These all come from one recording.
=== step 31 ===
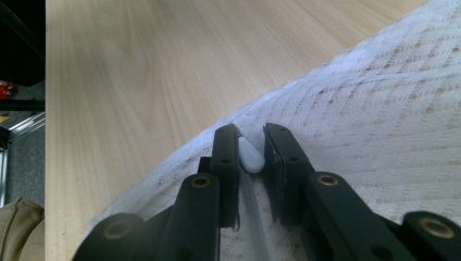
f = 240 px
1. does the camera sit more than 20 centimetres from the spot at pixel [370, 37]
No.
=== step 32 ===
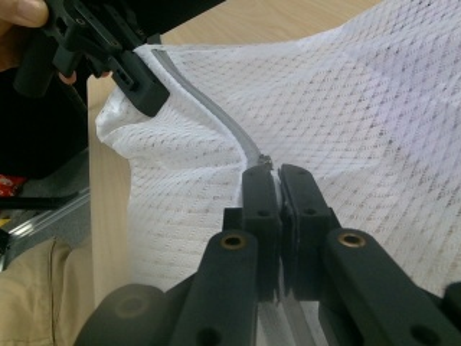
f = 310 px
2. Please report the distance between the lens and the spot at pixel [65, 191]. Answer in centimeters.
145.0 centimetres.
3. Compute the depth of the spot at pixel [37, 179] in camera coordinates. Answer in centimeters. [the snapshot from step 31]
98.8 centimetres.
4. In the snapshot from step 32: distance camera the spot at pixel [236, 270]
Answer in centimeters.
6.0 centimetres.
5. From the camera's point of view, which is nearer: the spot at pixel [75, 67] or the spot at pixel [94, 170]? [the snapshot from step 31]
The spot at pixel [94, 170].
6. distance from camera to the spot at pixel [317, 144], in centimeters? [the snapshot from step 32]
20.1 centimetres.
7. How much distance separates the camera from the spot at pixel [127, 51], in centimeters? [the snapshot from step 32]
21.0 centimetres.
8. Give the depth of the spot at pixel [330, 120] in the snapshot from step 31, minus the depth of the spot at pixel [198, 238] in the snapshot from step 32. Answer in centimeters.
-4.1 centimetres.
